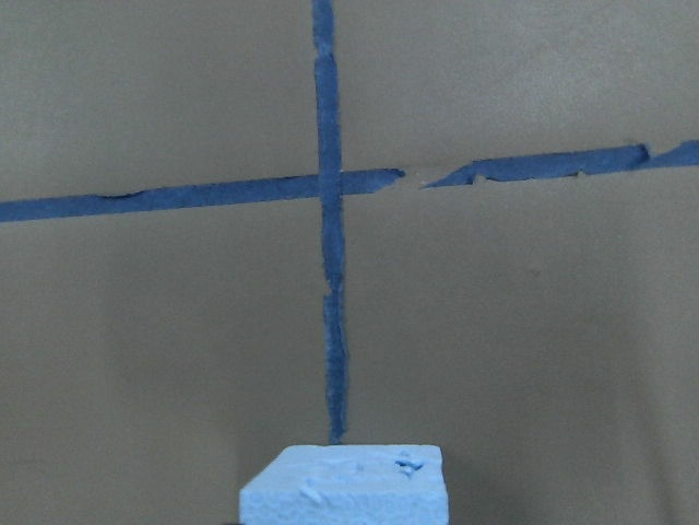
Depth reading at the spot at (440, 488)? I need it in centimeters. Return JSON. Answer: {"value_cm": 14.1}
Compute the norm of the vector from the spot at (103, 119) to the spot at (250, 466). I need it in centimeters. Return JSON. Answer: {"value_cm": 17.2}
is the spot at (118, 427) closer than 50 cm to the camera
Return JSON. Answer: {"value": true}
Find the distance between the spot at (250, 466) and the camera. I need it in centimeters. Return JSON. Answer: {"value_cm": 20.9}
